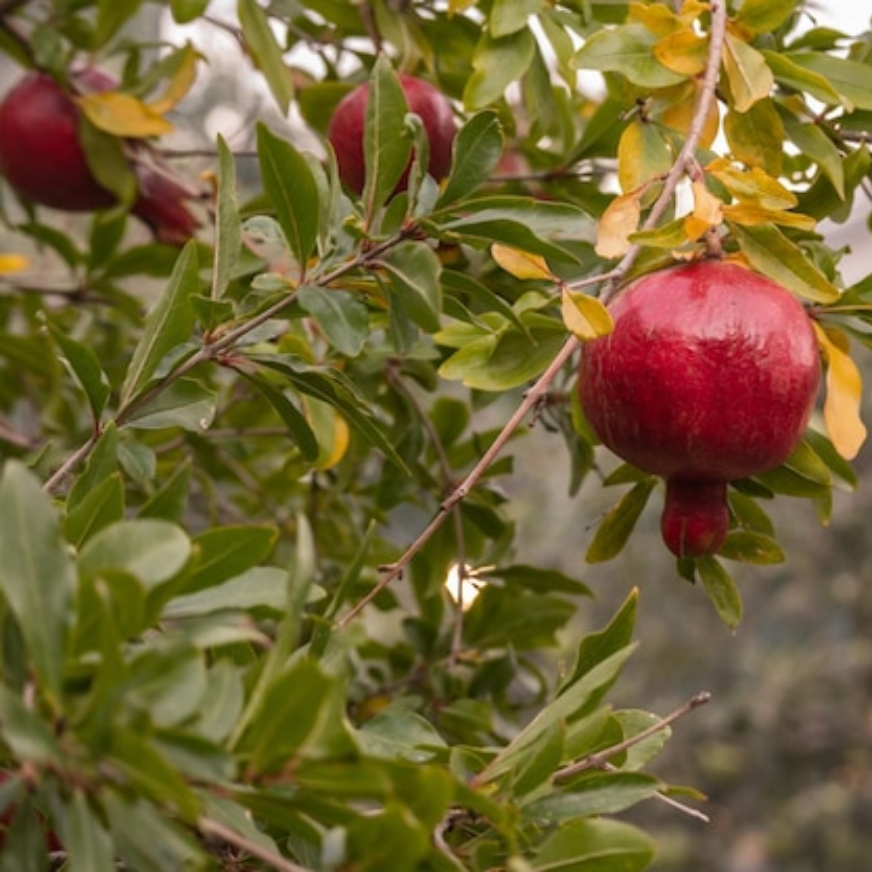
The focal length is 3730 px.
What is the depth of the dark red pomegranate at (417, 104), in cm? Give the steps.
Endpoints: (327, 132), (457, 132)
True size ≈ 4.8 cm
Apparent size = 457 - 327 = 130 px
Distance from the camera = focal length * true size / apparent size = 3730 * 4.8 / 130 = 137.7 cm
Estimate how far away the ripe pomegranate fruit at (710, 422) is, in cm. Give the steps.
Endpoints: (815, 332), (661, 535)
True size ≈ 8.2 cm
Apparent size = sqrt((815 - 661)^2 + (535 - 332)^2) = 255 px
Distance from the camera = focal length * true size / apparent size = 3730 * 8.2 / 255 = 119.9 cm
